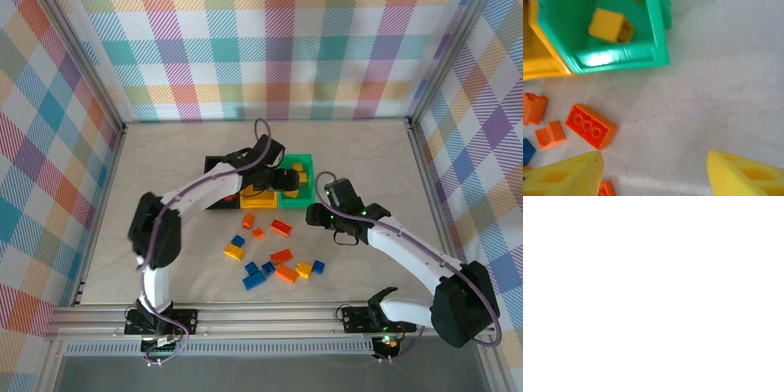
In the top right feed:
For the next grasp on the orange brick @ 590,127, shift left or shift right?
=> left
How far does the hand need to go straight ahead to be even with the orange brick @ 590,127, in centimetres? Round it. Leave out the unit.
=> 10
